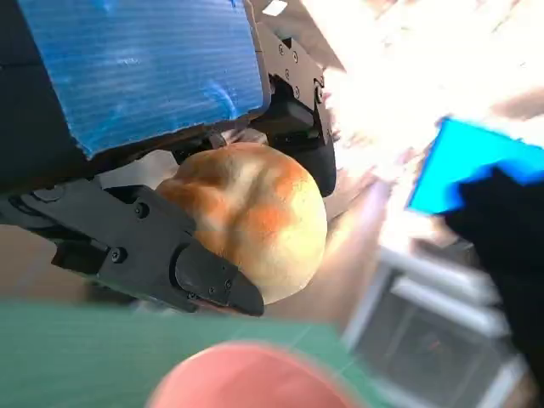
1. Depth estimate for point (136, 316), please. Answer in a sentence.
The depth is 18.9 inches.
2. Depth estimate for point (214, 331), please. Answer in a sentence.
The depth is 20.0 inches.
3. Depth estimate for point (427, 195), please. Answer in a sentence.
The depth is 44.3 inches.
4. Depth estimate for point (328, 365), please. Answer in a sentence.
The depth is 20.8 inches.
5. Depth estimate for point (347, 358), please. Answer in a sentence.
The depth is 22.2 inches.
6. Depth estimate for point (492, 157), please. Answer in a sentence.
The depth is 42.4 inches.
